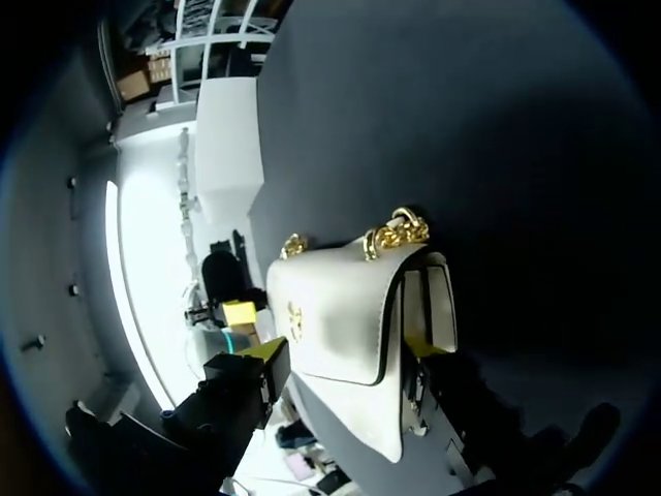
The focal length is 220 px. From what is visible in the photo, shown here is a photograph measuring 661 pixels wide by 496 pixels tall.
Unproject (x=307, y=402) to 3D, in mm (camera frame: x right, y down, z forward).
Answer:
(-110, 465, 586)

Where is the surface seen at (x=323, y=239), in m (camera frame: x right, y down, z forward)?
(-0.019, -0.019, 0.234)

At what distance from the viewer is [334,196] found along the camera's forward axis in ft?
0.66

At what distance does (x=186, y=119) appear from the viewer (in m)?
2.02

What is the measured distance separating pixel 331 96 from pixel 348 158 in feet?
0.24

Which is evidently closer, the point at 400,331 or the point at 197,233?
the point at 400,331

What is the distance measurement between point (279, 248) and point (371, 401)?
0.34 m

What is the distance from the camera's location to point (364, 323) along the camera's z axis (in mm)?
94

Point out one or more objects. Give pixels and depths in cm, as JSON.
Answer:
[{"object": "bag", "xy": [341, 319], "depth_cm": 11.0}]

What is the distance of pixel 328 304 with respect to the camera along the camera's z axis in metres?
0.12

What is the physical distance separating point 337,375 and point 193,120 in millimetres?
3477

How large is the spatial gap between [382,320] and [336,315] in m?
0.04

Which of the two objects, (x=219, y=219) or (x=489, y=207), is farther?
(x=219, y=219)

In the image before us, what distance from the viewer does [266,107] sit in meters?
0.34

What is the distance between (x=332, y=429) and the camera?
0.42 m

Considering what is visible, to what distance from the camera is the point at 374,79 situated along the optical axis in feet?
0.39

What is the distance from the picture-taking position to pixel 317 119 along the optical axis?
0.20 meters
